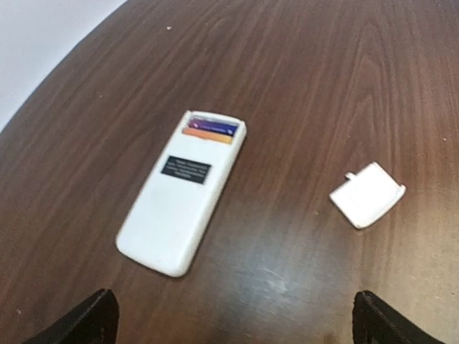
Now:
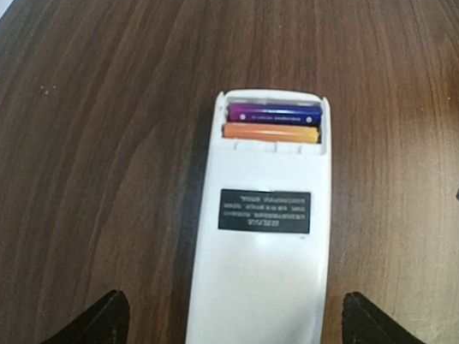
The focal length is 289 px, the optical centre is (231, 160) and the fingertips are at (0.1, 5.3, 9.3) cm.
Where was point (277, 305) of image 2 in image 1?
[173, 218]
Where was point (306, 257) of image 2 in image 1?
[197, 196]
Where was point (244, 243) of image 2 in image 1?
[169, 182]
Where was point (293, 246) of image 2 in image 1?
[192, 189]
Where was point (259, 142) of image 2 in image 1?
[197, 138]
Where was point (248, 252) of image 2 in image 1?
[169, 186]
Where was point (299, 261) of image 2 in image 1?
[192, 197]
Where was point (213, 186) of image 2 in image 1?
[166, 153]
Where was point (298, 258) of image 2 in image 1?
[192, 196]
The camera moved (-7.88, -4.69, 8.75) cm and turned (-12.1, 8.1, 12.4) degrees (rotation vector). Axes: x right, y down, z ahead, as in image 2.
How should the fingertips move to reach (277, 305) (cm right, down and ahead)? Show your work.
Match in image 1: (173, 218)
Lens distortion: significant, but it mostly cancels in the depth
Without the rotation = (173, 218) rotated by (12.1, -8.1, -12.4) degrees = (139, 173)
Disparity in x = 139 - 277 = -138 px
Pixels from centre = 139 - 231 = -92 px
Depth = (focal length * move right - pixels from centre * move ahead) / disparity = (289 * (-7.88) - (-92) * 8.75) / (-138) = (-2277.32 - (-805)) / (-138) = -1472.32 / (-138) = 10.7 cm
Right of the camera ≈ 1.9 cm
Down from the camera ≈ 5.9 cm
From the fingertips = (right, down, depth) - fingertips = (1.9, 5.9, 10.7) - (0.1, 5.3, 9.3) = (1.8, 0.6, 1.4) cm
Between the fingers? maybe
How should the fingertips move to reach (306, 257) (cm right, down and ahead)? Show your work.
Match in image 1: (197, 196)
Lens distortion: small
Without the rotation = (197, 196) rotated by (12.1, -8.1, -12.4) degrees = (157, 146)
Disparity in x = 157 - 306 = -149 px
Pixels from centre = 157 - 231 = -74 px
Depth = (focal length * move right - pixels from centre * move ahead) / disparity = (289 * (-7.88) - (-74) * 8.75) / (-149) = (-2277.32 - (-647.5)) / (-149) = -1629.82 / (-149) = 10.9 cm
Right of the camera ≈ 3.0 cm
Down from the camera ≈ 3.9 cm
From the fingertips = (right, down, depth) - fingertips = (3.0, 3.9, 10.9) - (0.1, 5.3, 9.3) = (2.9, -1.4, 1.6) cm
Between the fingers? no
